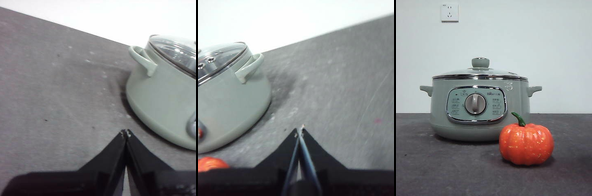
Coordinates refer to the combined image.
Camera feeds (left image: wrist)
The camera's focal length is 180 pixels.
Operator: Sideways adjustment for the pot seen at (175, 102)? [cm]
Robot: right: 8.0
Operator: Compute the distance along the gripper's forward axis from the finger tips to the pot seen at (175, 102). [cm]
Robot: 16.0
